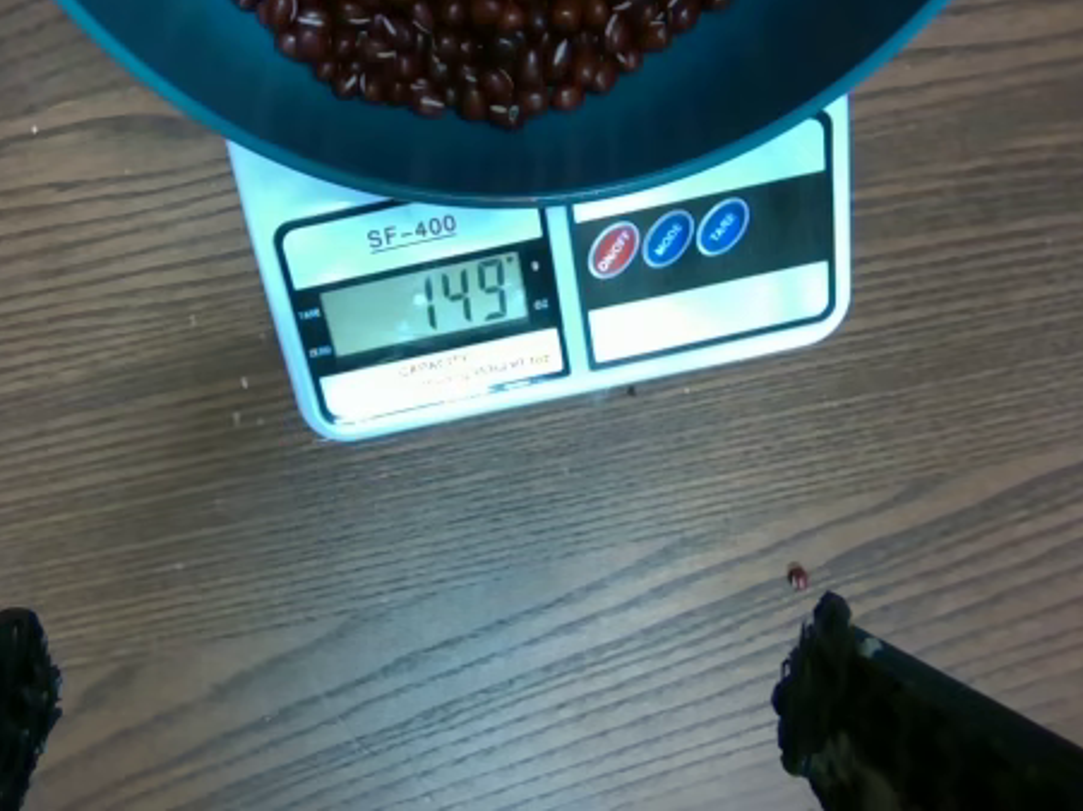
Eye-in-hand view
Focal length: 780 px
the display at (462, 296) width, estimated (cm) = 1.7
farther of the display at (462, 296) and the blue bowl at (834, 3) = display
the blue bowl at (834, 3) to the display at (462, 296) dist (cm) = 10.4
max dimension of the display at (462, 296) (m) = 0.052
